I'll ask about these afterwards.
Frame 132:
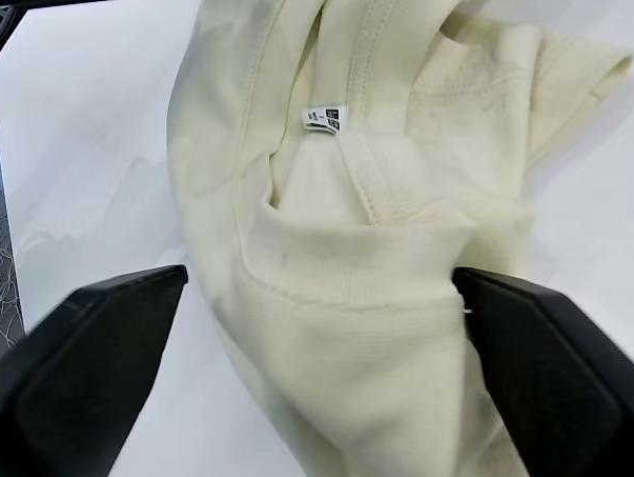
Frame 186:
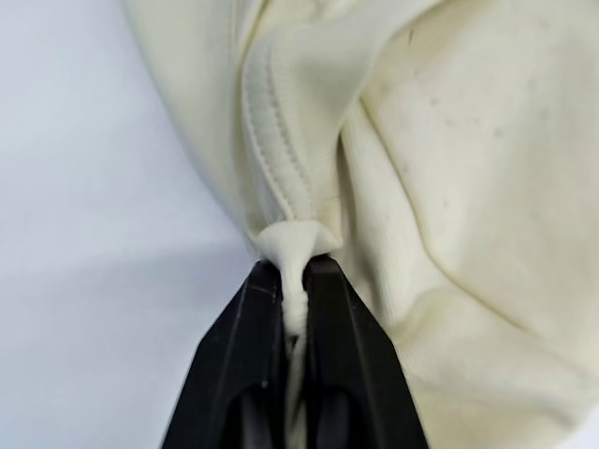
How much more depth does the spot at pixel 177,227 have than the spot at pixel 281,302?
around 4.0 cm
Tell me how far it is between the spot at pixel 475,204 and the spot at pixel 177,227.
around 10.1 cm
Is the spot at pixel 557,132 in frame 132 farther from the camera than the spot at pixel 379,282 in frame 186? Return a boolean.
true
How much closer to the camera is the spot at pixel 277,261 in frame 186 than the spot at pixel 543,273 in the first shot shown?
4.1 cm
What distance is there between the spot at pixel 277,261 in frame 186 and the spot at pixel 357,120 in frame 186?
around 4.8 cm
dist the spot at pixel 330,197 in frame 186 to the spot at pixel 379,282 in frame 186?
around 2.8 cm
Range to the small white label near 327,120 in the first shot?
around 13.6 cm
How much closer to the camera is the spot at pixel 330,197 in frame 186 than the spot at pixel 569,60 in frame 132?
2.9 cm
